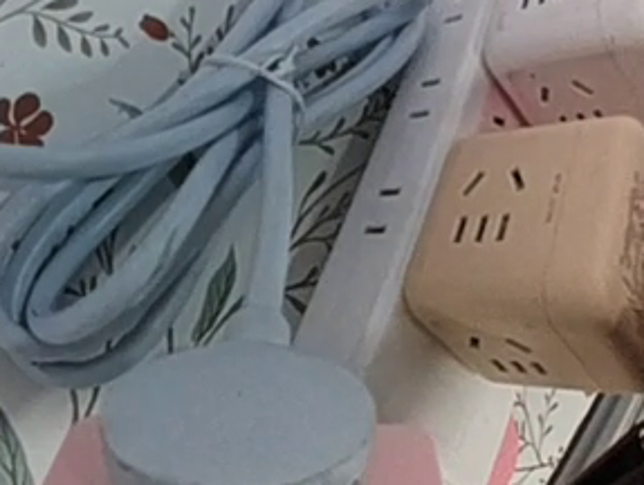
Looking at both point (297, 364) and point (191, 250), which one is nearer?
point (297, 364)

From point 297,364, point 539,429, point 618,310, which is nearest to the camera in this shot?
point 297,364

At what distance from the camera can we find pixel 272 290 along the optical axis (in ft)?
0.443

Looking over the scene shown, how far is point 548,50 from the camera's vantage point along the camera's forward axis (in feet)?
0.721

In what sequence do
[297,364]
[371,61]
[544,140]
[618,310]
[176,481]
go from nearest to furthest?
1. [176,481]
2. [297,364]
3. [618,310]
4. [544,140]
5. [371,61]

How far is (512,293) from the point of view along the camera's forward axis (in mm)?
178

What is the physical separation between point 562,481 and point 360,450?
323mm

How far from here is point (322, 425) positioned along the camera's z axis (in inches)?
3.69

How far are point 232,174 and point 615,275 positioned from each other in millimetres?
97

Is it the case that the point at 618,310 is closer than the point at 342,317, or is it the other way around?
the point at 618,310

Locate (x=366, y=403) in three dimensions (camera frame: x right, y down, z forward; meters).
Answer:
(0.006, 0.021, 0.099)

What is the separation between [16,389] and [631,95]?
19.3cm

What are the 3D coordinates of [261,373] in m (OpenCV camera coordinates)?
(-0.008, 0.018, 0.103)

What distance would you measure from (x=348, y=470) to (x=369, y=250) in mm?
122

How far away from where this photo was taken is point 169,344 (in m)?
0.207

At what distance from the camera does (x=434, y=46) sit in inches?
9.48

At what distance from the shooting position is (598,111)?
23.0cm

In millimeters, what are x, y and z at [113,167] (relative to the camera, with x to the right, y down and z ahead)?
(-49, -18, 175)

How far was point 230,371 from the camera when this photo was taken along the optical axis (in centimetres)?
10.3

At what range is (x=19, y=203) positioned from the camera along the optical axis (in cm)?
16.9

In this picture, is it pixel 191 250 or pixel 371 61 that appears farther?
pixel 371 61

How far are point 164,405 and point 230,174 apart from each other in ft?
0.349
